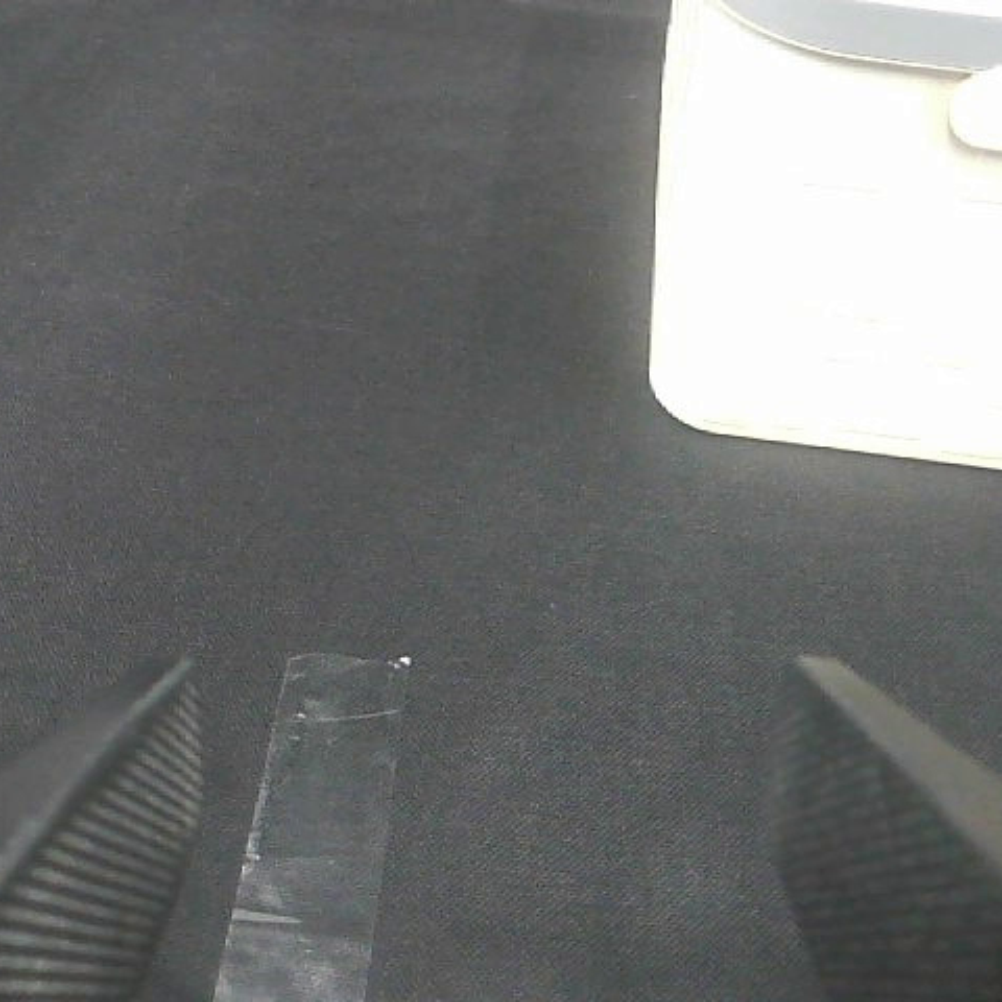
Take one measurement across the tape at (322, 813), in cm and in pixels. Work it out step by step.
Actual size ≈ 4.6 cm
Edges: (253, 823), (387, 841)
Apparent size = √((387 - 253)² + (841 - 823)²) = 135 px
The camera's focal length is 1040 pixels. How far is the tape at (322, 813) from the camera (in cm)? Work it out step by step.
Depth = focal length × actual size / apparent size = 1040 × 4.6 / 135 = 35.4 cm
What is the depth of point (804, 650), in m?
0.400
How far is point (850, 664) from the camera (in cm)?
39.7
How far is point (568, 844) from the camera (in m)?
0.351
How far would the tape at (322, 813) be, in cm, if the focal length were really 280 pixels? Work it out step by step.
Depth = focal length × actual size / apparent size = 280 × 4.6 / 135 = 9.5 cm
